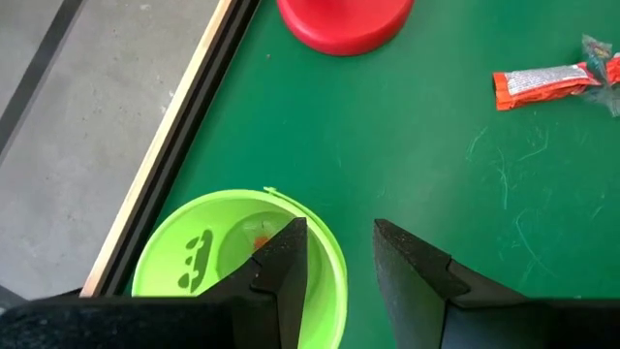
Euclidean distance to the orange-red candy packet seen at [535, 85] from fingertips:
312 mm.
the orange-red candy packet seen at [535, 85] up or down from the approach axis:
Up.
